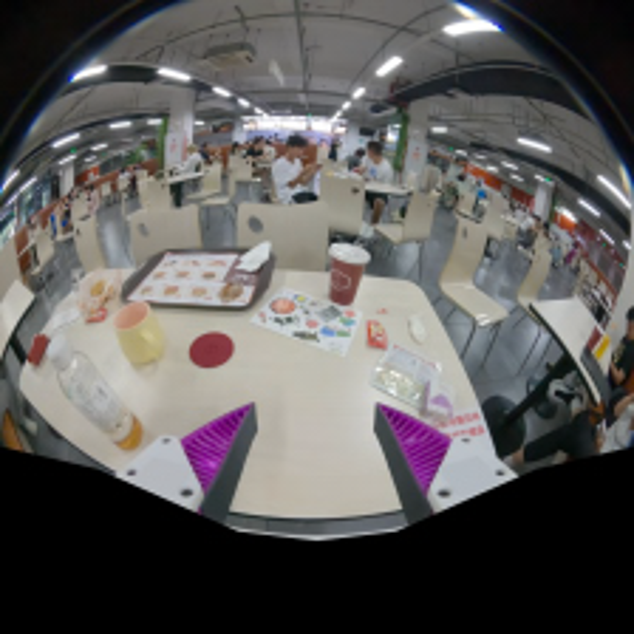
please estimate depth for the spot at pixel (476, 213)
Report lengths in feet. Roughly is fine.
Answer:
13 ft
From this vantage point, how far off is the spot at pixel (505, 451), in feet? Roughly is fine.
Answer:
3 ft
What's the distance to the spot at pixel (165, 182) from the camera position, in feet? Roughly is fine.
Answer:
6 ft
